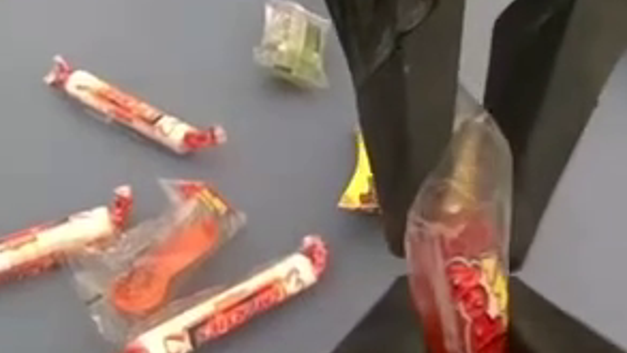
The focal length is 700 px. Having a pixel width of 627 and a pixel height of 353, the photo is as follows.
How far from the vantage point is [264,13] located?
0.38 metres

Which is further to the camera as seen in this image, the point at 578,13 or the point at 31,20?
the point at 31,20

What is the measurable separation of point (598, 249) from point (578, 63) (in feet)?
0.56

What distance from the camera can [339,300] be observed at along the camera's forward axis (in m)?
0.24

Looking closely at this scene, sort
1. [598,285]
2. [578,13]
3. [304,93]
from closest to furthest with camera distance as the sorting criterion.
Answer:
1. [578,13]
2. [598,285]
3. [304,93]

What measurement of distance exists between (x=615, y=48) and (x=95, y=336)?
0.17m

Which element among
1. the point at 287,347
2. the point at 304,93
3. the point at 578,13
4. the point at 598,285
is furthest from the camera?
the point at 304,93

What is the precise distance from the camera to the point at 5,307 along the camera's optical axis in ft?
0.75

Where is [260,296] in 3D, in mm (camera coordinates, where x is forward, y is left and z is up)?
(230, 17, -39)

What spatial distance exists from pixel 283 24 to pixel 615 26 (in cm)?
24.7

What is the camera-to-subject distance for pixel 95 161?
11.11 inches

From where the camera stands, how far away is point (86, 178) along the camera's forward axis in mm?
275

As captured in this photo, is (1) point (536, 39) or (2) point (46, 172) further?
(2) point (46, 172)

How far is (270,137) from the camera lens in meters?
0.30

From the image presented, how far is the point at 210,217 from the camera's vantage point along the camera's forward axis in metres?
0.25

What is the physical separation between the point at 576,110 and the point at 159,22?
278 millimetres

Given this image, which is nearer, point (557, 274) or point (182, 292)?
point (182, 292)

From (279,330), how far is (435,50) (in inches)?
5.40

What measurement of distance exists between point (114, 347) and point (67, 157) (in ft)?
0.30

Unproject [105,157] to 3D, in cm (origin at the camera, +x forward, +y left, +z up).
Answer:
(28.5, 8.1, 0.8)

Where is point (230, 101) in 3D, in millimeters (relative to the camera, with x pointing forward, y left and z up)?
(319, 36, 34)

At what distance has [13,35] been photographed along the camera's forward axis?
0.34 metres

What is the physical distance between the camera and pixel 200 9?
14.77 inches
